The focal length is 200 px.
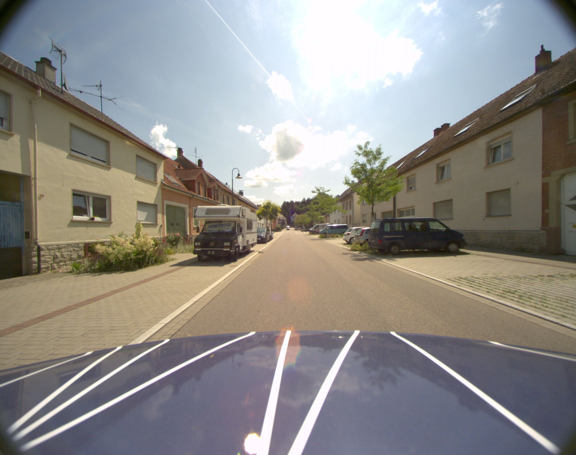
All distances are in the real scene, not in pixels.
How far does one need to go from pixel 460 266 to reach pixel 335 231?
77.7ft

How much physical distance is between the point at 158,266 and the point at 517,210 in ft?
59.3

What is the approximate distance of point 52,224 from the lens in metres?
7.98

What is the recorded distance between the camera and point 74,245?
343 inches

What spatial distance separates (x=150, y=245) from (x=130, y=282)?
1977mm

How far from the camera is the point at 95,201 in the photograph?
11.5m

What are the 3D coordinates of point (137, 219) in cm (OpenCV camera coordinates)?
(-932, -63, 1243)

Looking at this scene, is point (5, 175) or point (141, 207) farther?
point (141, 207)

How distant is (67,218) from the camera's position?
8.45 meters

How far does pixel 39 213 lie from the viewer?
24.8ft

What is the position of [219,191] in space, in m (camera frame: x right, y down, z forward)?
(-8.82, -4.82, 25.67)

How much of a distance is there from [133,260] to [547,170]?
18.6 metres

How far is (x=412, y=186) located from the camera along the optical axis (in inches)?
791

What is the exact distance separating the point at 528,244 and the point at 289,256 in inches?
476

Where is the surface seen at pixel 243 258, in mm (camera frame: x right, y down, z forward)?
(-2581, 1586, 11371)

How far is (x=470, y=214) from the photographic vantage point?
44.2ft

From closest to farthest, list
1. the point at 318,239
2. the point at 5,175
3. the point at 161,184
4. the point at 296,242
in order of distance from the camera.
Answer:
1. the point at 5,175
2. the point at 161,184
3. the point at 296,242
4. the point at 318,239

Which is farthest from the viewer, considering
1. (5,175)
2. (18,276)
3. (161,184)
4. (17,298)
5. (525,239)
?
(161,184)

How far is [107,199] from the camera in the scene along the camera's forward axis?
34.1ft

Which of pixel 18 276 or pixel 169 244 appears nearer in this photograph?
pixel 18 276

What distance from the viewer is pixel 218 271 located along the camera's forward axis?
7.95m

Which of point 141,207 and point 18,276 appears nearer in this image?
point 18,276

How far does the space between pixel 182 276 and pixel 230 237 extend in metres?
2.88
